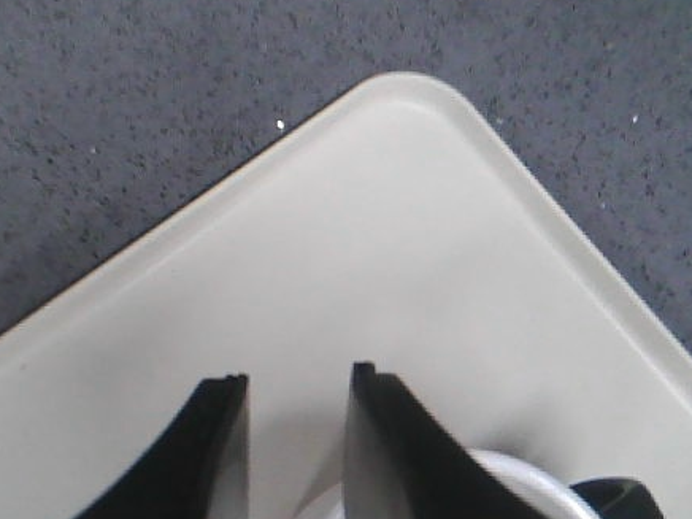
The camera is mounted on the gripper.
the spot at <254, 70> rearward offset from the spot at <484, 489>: 24 centimetres
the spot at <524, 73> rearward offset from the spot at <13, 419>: 8 centimetres
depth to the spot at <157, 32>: 32 centimetres
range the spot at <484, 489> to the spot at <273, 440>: 21 centimetres
